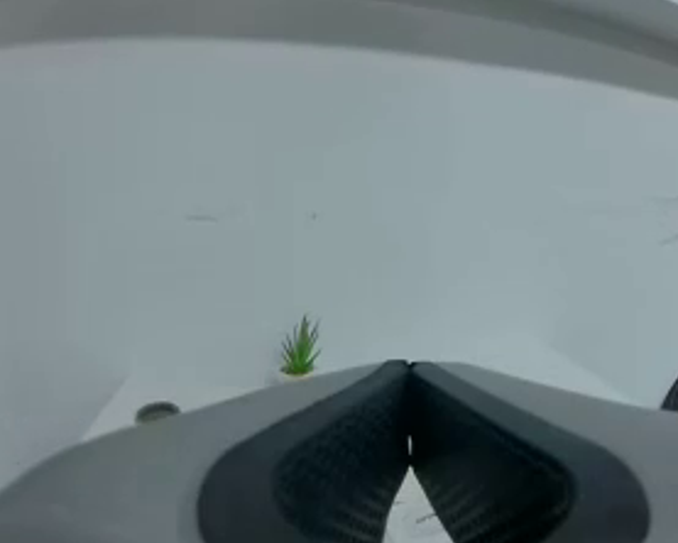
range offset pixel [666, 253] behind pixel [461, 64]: 15.3cm
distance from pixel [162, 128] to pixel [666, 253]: 115.0cm
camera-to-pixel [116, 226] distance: 57.9cm
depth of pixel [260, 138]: 57.1cm
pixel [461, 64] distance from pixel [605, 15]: 40.2cm
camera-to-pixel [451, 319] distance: 67.8cm
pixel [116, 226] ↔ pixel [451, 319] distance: 60.1cm
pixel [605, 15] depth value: 54.6cm
